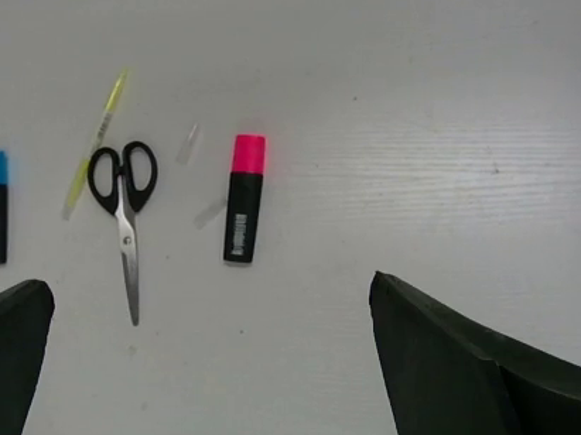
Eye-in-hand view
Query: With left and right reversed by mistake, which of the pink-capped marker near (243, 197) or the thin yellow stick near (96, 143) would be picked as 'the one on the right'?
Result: The thin yellow stick.
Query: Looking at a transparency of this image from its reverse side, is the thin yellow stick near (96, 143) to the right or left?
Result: Right.
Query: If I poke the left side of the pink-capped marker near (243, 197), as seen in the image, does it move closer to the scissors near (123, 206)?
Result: No.
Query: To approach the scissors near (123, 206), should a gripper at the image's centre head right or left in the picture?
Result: Left.
